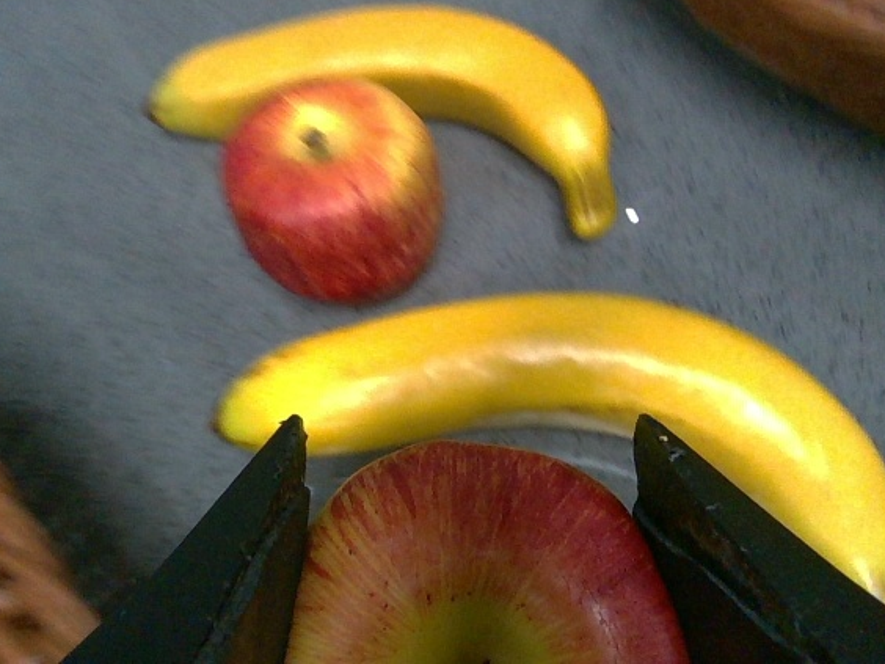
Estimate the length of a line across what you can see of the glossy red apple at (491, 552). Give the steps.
Physical size ~ 4.6 cm
Edges: (308, 552), (648, 552)
Size in the image = 648 - 308 = 340 px
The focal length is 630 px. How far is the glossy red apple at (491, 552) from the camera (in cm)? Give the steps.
Distance = focal length * physical size / size in the image = 630 * 4.6 / 340 = 8.5 cm
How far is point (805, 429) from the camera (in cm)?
15.9
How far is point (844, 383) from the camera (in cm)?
19.7
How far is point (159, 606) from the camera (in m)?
0.062
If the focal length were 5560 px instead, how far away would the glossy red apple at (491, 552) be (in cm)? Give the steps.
Distance = focal length * physical size / size in the image = 5560 * 4.6 / 340 = 75.2 cm
